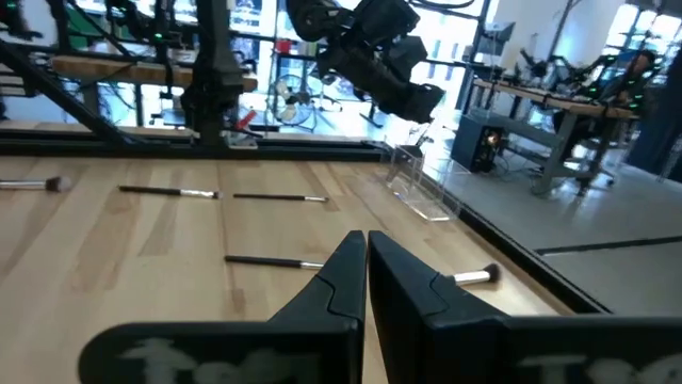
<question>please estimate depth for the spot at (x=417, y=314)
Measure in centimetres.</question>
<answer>6.2 cm, roughly.</answer>
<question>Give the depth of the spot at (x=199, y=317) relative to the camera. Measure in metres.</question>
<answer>Estimated at 0.292 m.</answer>
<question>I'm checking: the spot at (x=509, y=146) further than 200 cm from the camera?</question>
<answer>Yep.</answer>
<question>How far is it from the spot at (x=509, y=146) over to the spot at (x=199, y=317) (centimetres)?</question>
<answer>About 373.8 cm.</answer>
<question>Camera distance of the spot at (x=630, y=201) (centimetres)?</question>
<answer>Depth: 328.9 cm.</answer>
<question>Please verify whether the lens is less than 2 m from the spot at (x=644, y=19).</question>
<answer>Nope.</answer>
